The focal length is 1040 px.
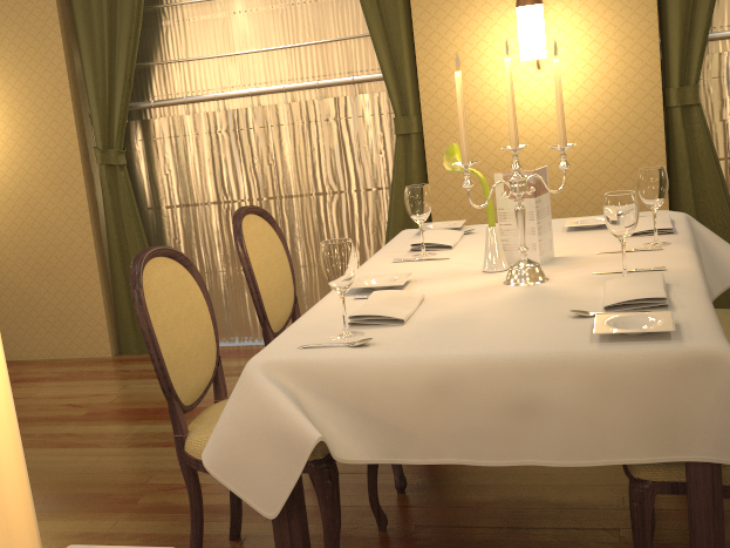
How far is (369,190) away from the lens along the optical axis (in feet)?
17.3

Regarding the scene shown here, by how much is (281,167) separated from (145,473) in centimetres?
205

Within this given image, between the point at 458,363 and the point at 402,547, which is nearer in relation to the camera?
the point at 458,363

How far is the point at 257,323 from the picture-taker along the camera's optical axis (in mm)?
5580

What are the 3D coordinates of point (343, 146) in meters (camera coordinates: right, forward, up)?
(-0.11, 5.28, 0.65)

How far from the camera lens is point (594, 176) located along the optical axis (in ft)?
15.9

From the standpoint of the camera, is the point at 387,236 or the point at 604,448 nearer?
the point at 604,448

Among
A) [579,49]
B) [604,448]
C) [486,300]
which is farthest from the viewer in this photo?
[579,49]

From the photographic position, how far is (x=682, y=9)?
15.2ft

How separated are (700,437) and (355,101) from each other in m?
3.37

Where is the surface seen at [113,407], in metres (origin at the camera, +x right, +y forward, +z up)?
(-1.15, 4.69, -0.61)

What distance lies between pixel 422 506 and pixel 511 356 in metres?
1.25

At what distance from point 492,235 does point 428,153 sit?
2.05m

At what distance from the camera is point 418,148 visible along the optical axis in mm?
5027

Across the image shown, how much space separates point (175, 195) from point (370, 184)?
3.56 feet

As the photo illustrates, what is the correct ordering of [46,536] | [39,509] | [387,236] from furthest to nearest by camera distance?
1. [387,236]
2. [39,509]
3. [46,536]

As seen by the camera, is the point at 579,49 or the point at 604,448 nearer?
the point at 604,448

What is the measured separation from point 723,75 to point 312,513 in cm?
286

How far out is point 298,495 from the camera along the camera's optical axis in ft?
7.91

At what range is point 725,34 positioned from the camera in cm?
474

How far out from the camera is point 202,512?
284 centimetres

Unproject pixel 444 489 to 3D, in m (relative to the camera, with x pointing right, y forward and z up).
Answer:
(0.26, 3.41, -0.70)

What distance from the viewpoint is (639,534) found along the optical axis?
2324mm
